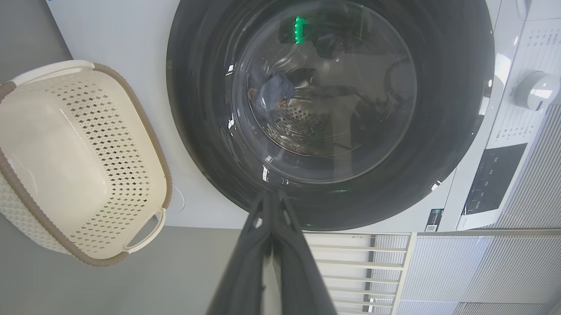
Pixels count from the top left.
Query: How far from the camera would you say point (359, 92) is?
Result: 35.7 centimeters, roughly.
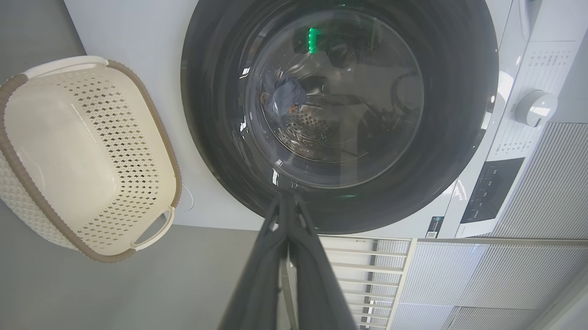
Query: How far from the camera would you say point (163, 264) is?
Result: 57.2 centimeters, roughly.
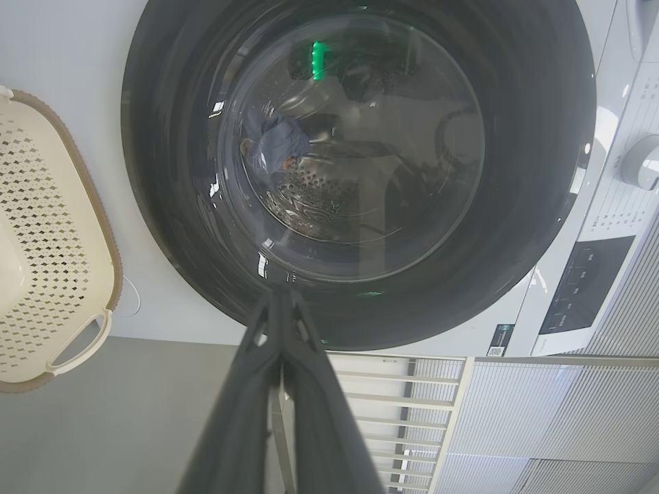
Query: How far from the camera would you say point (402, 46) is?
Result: 32.0 centimeters, roughly.
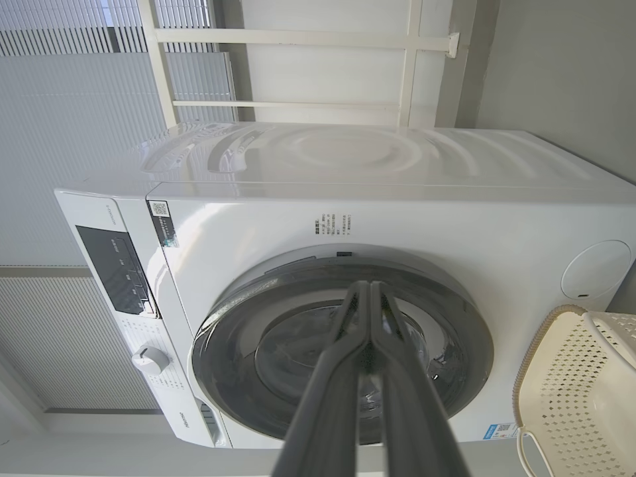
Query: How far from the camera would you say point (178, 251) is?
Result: 43.4 centimeters, roughly.
